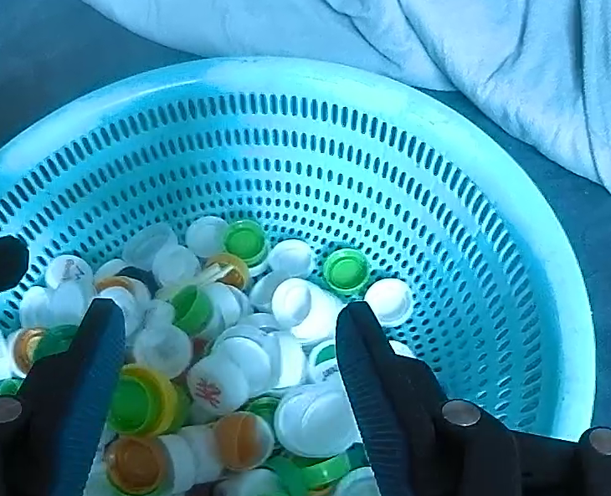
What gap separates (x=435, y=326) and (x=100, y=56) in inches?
17.96

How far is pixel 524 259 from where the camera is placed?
24.0 cm

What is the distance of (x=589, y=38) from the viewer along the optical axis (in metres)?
0.349

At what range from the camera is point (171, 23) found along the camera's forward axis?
19.94 inches

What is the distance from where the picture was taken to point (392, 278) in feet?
1.130

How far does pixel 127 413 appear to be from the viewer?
0.245 meters

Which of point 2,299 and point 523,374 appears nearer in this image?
point 523,374

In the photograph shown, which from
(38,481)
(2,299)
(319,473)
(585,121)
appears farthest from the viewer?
(585,121)

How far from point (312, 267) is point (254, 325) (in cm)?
6.7

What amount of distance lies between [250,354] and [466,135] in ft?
0.550

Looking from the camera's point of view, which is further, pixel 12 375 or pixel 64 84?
pixel 64 84

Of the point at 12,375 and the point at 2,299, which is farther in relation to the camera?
the point at 2,299

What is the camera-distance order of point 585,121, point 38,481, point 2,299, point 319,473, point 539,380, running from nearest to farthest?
point 38,481 < point 539,380 < point 319,473 < point 2,299 < point 585,121

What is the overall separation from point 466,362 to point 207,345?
5.81 inches

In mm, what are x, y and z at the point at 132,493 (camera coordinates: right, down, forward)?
(-81, 126, 228)

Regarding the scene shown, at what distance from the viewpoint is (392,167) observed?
0.314 metres

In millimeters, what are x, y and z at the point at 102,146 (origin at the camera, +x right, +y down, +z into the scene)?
(-134, -66, 317)

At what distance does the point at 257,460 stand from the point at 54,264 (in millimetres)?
185

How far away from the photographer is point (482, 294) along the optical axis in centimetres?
27.7

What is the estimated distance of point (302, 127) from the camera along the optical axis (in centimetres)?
33.0

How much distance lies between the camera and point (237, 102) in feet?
1.066

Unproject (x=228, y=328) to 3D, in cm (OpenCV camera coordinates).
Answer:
(-4.3, 4.6, 28.9)

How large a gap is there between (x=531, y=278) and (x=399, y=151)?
11.5cm
